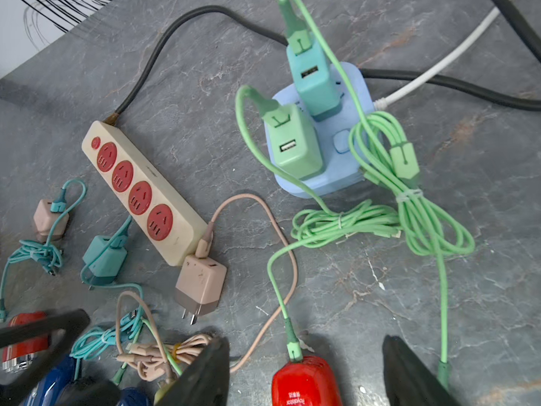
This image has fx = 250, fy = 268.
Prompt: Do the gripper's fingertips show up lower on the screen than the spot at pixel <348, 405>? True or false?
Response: False.

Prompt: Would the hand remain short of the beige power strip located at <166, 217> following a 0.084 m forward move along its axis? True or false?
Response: true

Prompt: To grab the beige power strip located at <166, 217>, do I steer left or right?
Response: Looks like left.

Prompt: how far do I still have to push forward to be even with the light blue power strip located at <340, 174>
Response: Roughly 133 mm ahead of the tips.

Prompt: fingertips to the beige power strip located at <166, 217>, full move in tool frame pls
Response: You'd move 150 mm to the left, 45 mm down and 173 mm forward.

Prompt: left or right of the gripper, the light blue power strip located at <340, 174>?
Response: I'd say right.

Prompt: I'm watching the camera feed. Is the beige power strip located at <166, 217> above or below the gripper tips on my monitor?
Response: The beige power strip located at <166, 217> appears above the gripper tips in the picture.

